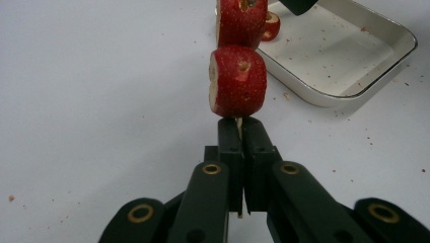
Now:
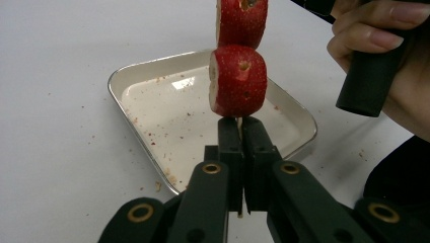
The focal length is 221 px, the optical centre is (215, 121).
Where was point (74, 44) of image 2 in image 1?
out of view
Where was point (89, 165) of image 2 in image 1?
hidden
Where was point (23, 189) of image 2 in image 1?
[184, 104]
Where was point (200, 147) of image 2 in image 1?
[309, 65]
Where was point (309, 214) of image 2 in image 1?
on the gripper
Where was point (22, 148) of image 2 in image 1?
[166, 76]
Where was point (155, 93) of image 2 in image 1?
hidden
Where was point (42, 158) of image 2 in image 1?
[185, 82]
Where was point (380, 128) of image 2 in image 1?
out of view
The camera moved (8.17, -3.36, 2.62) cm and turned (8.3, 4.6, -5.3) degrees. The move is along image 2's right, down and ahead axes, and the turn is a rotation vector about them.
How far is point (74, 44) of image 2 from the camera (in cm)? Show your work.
Match in image 1: out of view, so can't triangulate
Depth ≈ 24.1 cm
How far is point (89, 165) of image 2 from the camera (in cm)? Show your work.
Match in image 1: hidden, so can't triangulate
Depth ≈ 15.2 cm
